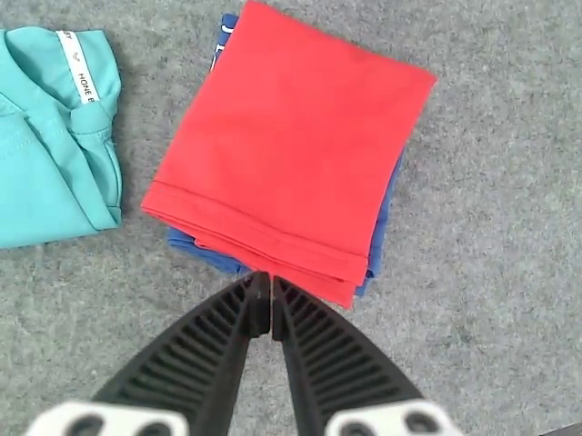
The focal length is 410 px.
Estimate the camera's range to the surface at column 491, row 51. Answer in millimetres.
about 344 millimetres

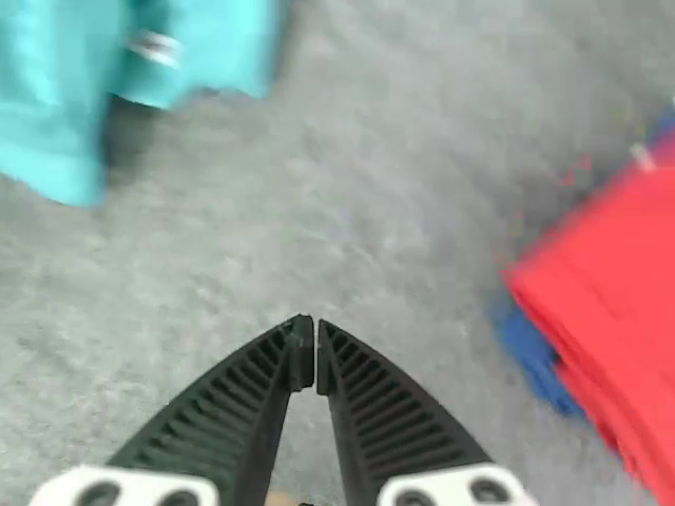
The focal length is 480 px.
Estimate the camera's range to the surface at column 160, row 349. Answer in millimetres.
about 220 millimetres

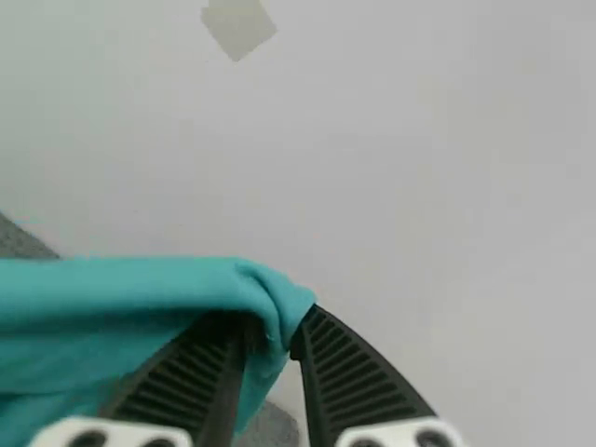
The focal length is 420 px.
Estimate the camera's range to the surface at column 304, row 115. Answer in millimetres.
about 525 millimetres

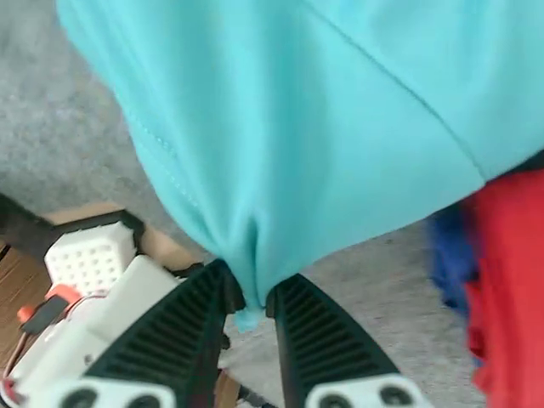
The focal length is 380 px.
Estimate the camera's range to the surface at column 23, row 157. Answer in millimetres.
about 204 millimetres

